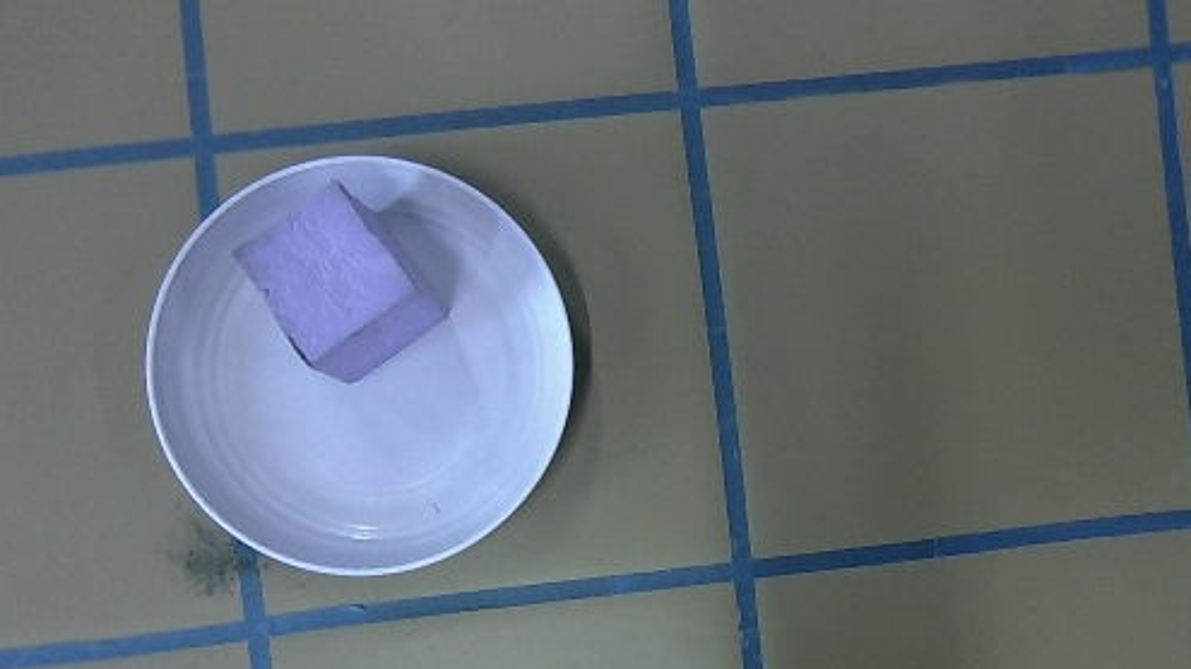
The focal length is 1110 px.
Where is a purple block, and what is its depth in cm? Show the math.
Location: (345, 294)
Opposite edges: (291, 216), (389, 356)
Size in pixels = √((389 - 291)² + (356 - 216)²) = 171 px
True size ≈ 7.6 cm
Depth = focal length × true size / size in pixels = 1110 × 7.6 / 171 = 49.3 cm
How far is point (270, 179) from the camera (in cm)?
52.2
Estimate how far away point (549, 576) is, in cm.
55.5
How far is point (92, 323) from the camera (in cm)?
54.6
